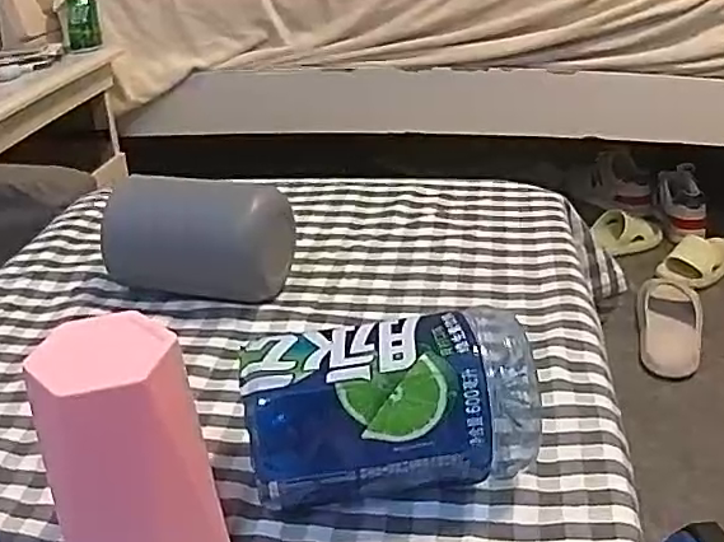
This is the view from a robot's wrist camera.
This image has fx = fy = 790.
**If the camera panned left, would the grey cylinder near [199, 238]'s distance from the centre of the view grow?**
No.

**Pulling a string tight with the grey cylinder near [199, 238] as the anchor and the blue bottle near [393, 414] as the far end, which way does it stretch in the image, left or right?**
Right.

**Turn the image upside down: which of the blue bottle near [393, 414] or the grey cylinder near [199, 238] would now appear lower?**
The grey cylinder.

